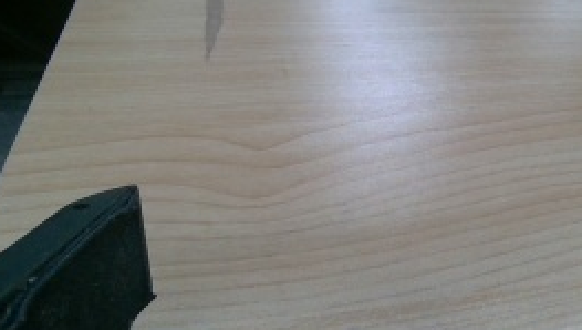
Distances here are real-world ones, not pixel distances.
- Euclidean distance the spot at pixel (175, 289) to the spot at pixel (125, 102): 10 centimetres.
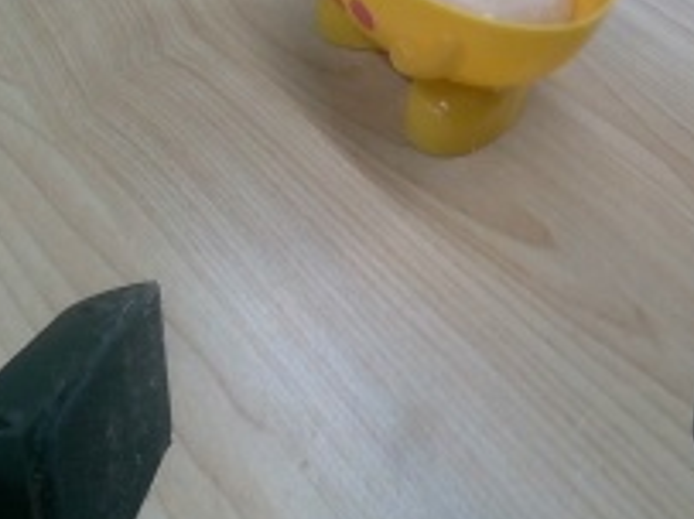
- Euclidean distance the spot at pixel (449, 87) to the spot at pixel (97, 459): 16 centimetres.
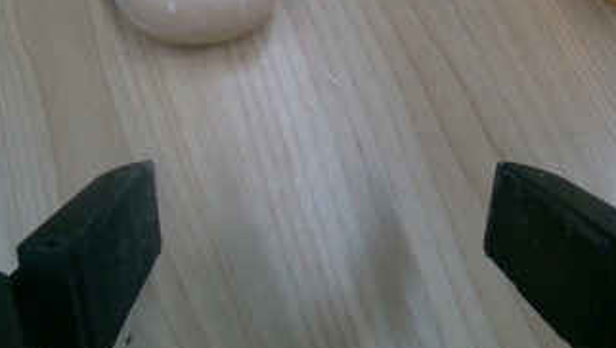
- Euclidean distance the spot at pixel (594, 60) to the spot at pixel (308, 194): 13 centimetres.
